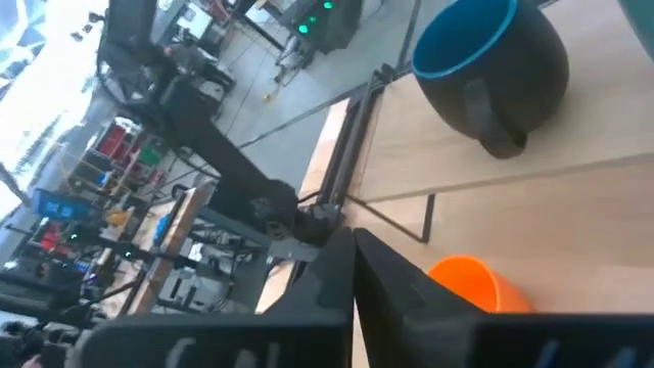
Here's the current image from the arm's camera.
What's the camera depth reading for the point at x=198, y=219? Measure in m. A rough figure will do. Approximately 2.04 meters.
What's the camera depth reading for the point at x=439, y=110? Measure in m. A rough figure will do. Approximately 0.28 meters.
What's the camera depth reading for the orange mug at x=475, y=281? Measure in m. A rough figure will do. Approximately 0.37 meters.
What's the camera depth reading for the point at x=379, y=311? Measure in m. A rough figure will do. Approximately 0.08 meters.
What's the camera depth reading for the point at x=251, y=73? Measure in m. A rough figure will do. Approximately 5.04 meters.
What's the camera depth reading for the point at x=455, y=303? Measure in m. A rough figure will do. Approximately 0.06 meters.
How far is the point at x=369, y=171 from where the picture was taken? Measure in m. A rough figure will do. Approximately 0.44 meters.
